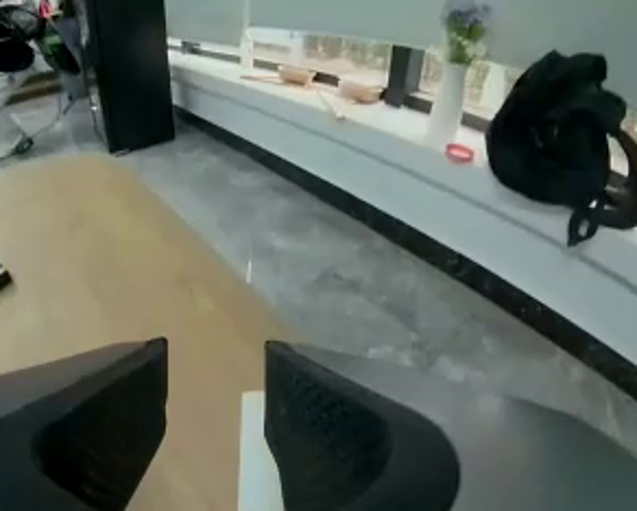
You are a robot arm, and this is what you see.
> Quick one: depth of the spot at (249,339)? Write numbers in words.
three hundred thirty-two millimetres
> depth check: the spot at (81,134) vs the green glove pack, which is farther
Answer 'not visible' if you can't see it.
not visible
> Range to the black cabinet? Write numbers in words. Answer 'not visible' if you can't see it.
one thousand one hundred sixty millimetres
